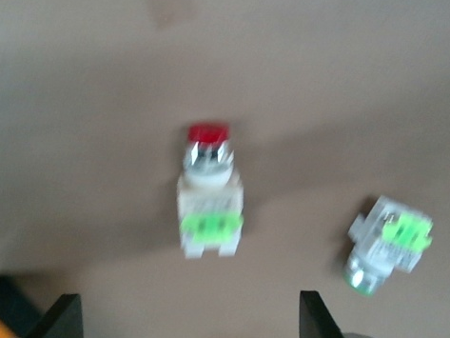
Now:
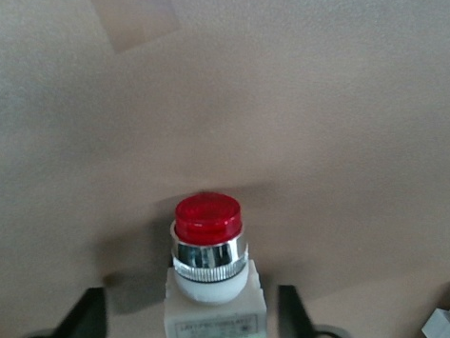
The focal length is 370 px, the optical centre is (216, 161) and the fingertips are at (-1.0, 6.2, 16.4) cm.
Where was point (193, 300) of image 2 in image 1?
[196, 188]
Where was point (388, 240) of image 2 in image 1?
[323, 164]
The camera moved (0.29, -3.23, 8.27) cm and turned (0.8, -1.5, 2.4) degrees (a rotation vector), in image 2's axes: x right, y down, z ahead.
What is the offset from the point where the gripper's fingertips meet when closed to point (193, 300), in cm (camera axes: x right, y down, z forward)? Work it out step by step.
Match in image 1: (196, 188)
Lens distortion: small
Corrected for the turn = (196, 188) rotated by (-0.8, 1.5, -2.4) degrees = (207, 194)
Shift in y = 194 - 300 = -106 px
Pixels from centre = 194 - 161 = 33 px
Depth = (focal length * move down - pixels from centre * move ahead) / shift = (370 * (-3.23) - 33 * 8.27) / (-106) = (-1195.1 - 272.91) / (-106) = -1468.01 / (-106) = 13.8 cm
Right of the camera = (x - centre x) * depth / focal length = (193 - 216) * 13.8 / 370 = -0.9 cm
Down from the camera = (y - centre y) * depth / focal length = (300 - 161) * 13.8 / 370 = 5.2 cm
From the fingertips = (right, down, depth) - fingertips = (-0.9, 5.2, 13.8) - (-1.0, 6.2, 16.4) = (0.1, -1.0, -2.6) cm
Between the fingers? maybe
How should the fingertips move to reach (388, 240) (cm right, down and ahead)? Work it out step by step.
Match in image 1: (323, 164)
Lens distortion: small
Corrected for the turn = (323, 164) rotated by (-0.8, 1.5, -2.4) degrees = (334, 164)
Shift in y = 164 - 240 = -76 px
Pixels from centre = 164 - 161 = 3 px
Depth = (focal length * move down - pixels from centre * move ahead) / shift = (370 * (-3.23) - 3 * 8.27) / (-76) = (-1195.1 - 24.81) / (-76) = -1219.91 / (-76) = 16.1 cm
Right of the camera = (x - centre x) * depth / focal length = (388 - 216) * 16.1 / 370 = 7.5 cm
Down from the camera = (y - centre y) * depth / focal length = (240 - 161) * 16.1 / 370 = 3.4 cm
From the fingertips = (right, down, depth) - fingertips = (7.5, 3.4, 16.1) - (-1.0, 6.2, 16.4) = (8.5, -2.8, -0.3) cm
Between the fingers? no
